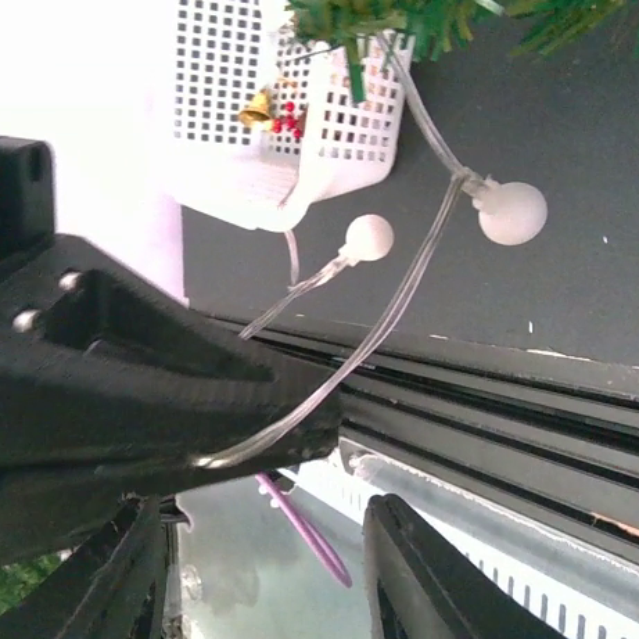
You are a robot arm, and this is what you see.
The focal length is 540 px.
**To bring the white basket at (234, 173) to the white bulb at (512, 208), is the motion to the right or to the left in the image?
(a) right
(b) left**
a

**Does forward motion of 40 inches put the gripper's fingertips on the far side of the point level with the white basket at (234, 173)?
(a) Yes
(b) No**
a

**Destination is the white bulb. Moving the white basket at (234, 173) there: closer to the camera or farther from the camera?
(a) closer
(b) farther**
a

